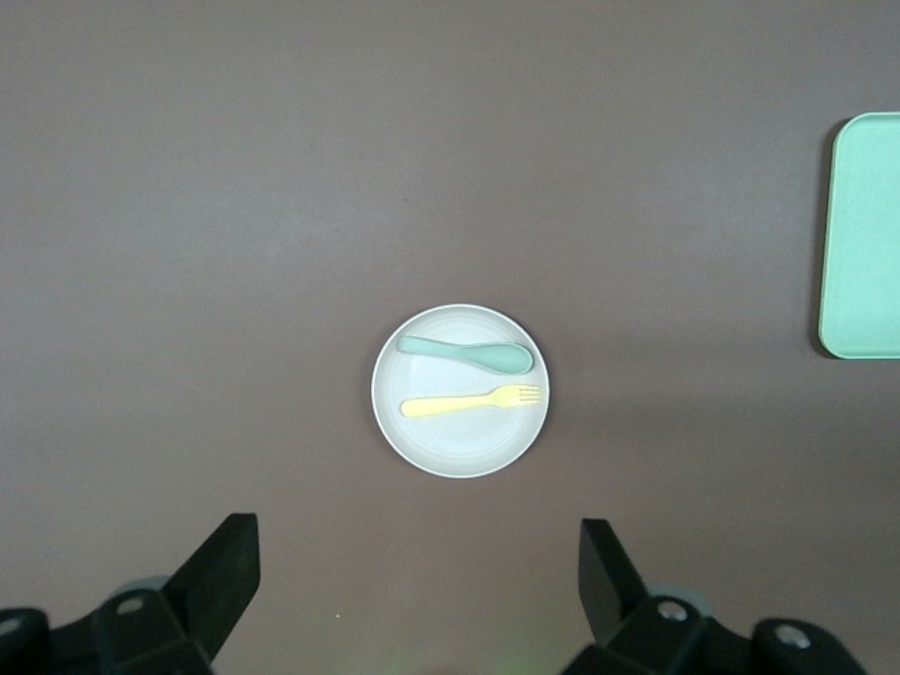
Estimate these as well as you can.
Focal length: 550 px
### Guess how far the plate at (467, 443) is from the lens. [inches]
25.0 inches.

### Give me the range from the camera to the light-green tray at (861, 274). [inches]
23.5 inches.

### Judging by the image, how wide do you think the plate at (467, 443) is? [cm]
20.2 centimeters.

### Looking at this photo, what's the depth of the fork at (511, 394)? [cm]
62.3 centimeters.

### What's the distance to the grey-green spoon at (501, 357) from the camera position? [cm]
61.4 centimeters.

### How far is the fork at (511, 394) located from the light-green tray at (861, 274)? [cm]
40.9 centimeters.

